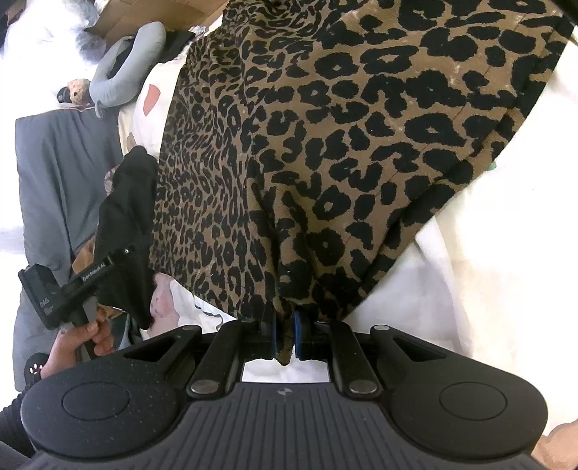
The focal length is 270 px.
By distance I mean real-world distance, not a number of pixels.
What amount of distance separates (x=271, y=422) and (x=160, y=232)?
415mm

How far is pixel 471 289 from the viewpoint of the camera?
92 millimetres

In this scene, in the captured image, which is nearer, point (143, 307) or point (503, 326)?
point (503, 326)

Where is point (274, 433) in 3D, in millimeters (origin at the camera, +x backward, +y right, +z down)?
(-44, -3, 37)

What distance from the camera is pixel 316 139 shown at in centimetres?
14.7

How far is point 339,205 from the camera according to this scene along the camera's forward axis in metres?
0.130

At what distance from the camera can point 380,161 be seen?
0.122 metres

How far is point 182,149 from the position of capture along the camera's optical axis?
353 mm

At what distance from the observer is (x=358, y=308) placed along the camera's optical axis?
0.129 meters

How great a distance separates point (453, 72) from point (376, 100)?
46mm

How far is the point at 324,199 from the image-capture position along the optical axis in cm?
13.5

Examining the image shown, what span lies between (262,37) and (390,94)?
0.176 m

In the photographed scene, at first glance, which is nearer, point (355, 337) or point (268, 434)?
point (268, 434)

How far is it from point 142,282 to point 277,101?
431 mm

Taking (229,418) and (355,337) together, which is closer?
(229,418)

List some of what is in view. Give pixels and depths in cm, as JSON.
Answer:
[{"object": "leopard-print garment", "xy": [325, 144], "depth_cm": 14.2}, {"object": "white sheet", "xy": [469, 289], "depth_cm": 9.3}, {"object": "black garment", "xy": [126, 231], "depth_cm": 45.5}]

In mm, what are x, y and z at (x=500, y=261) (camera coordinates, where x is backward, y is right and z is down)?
(-85, 87, 6)

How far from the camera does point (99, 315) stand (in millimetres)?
277
